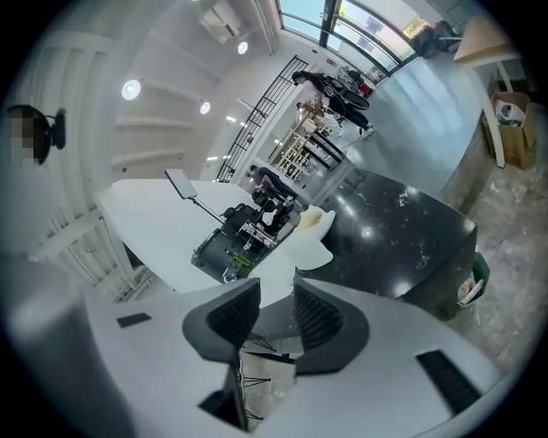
Q: Find the real distance, not the image one, between the spot at pixel (217,266) and the soap at (315,221).
[A] 1.669 meters [B] 2.877 meters
A: A
Q: From this vantage point, how far off is the soap at (315,221)?
[A] 0.274 meters [B] 1.232 meters [C] 2.613 meters [D] 0.581 meters
A: A
Q: How far does the spot at pixel (201,301) sit from the spot at pixel (229,218)?
[A] 2.169 meters [B] 3.970 meters [C] 0.647 meters [D] 1.185 meters
A: A
Q: From the camera's point of view, is the spot at pixel (202,263) or the spot at pixel (329,317) farther away?
[A] the spot at pixel (329,317) [B] the spot at pixel (202,263)
A: B
